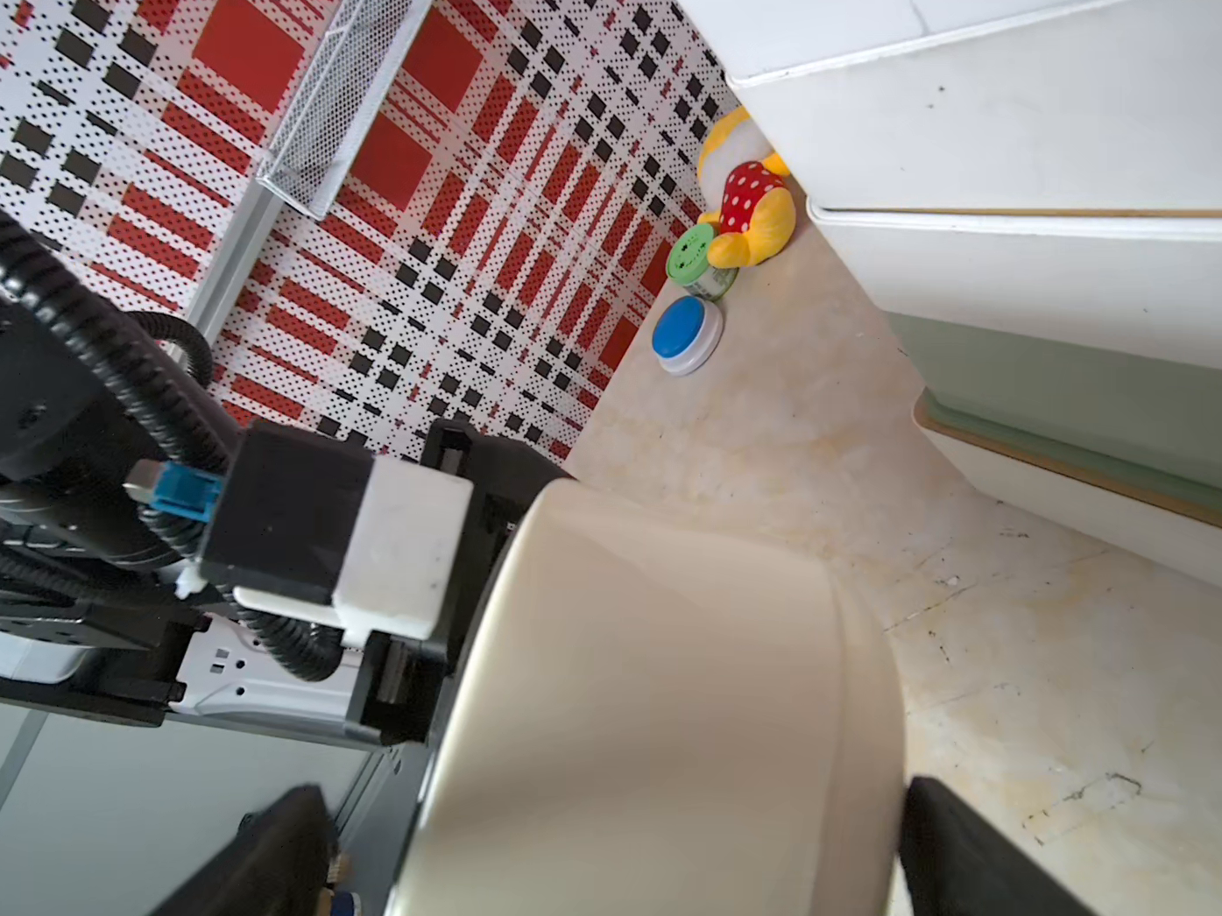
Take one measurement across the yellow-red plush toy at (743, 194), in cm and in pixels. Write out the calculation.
Actual span ≈ 15.6 cm
Opposite edges: (729, 114), (756, 262)
Span in the image = √((756 - 729)² + (262 - 114)²) = 150 px
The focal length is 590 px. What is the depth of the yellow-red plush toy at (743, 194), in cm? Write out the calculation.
Depth = focal length · actual span / span in the image = 590 · 15.6 / 150 = 61.4 cm
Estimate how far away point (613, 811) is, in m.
0.088
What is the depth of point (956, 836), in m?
0.085
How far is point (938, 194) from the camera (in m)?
0.185
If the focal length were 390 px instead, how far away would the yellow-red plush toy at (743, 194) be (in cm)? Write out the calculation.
Depth = focal length · actual span / span in the image = 390 · 15.6 / 150 = 40.6 cm
